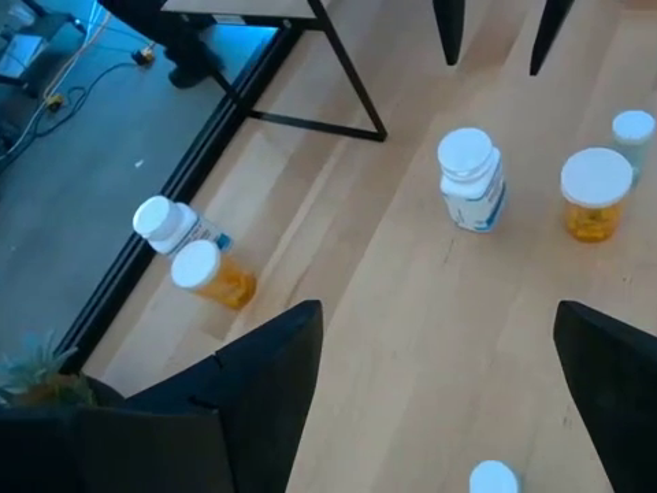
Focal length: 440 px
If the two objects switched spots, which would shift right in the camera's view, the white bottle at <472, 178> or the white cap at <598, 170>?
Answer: The white bottle
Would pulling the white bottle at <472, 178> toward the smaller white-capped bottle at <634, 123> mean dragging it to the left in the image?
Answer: No
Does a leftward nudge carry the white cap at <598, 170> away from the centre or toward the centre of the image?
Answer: Toward the centre
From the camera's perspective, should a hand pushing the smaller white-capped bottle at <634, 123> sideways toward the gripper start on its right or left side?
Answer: Right
